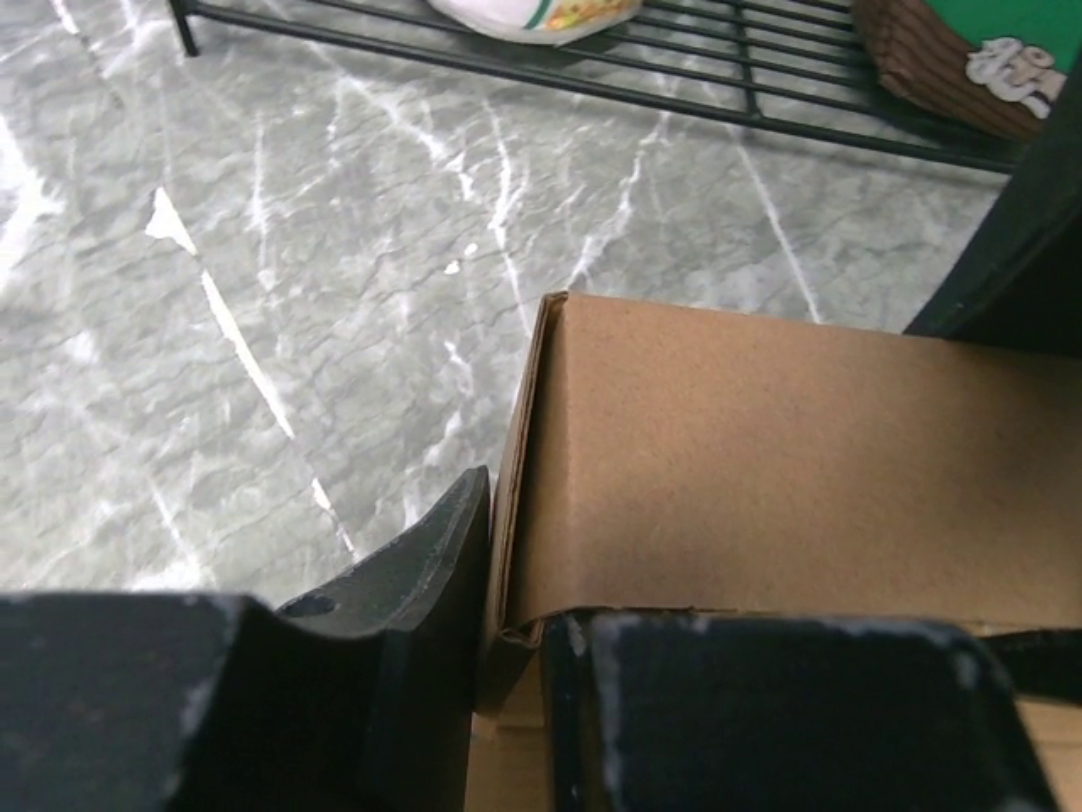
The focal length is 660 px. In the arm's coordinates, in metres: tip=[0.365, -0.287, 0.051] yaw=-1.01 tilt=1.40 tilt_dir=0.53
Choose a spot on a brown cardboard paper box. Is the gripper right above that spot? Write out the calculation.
Brown cardboard paper box: pixel (704, 460)
Where the gripper would land: (512, 488)
Offset right in the picture ≈ 0.017 m
Offset up in the picture ≈ -0.021 m, ignoring height (the point only appears above the landing spot because of the viewpoint)
Picture right, in the arm's axes = (cos(yaw), sin(yaw)) = (cos(-1.01), sin(-1.01)) = (0.532, -0.847)
Picture up, in the arm's axes = (-sin(yaw), cos(yaw)) = (0.847, 0.532)
Move = offset right * picture right + offset up * picture up = 0.017 * (0.532, -0.847) + (-0.021) * (0.847, 0.532) = (-0.009, -0.026) m
Target = tip + move = (0.365, -0.287) + (-0.009, -0.026) = (0.356, -0.313) m
Distance to move = sqrt((-0.009)^2 + (-0.026)^2) = 0.028 m
Lined up (within 0.02 m)? 0.028 >= 0.02, so no
